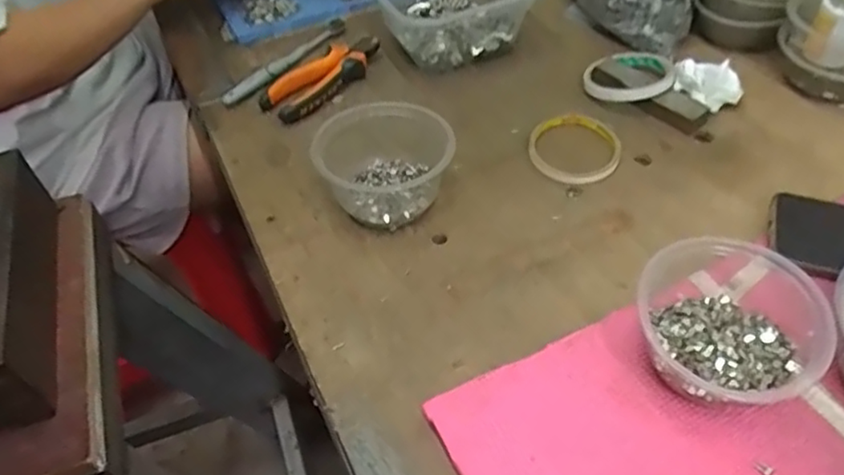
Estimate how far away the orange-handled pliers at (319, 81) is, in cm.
68.2
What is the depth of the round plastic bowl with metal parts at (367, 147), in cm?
56.0
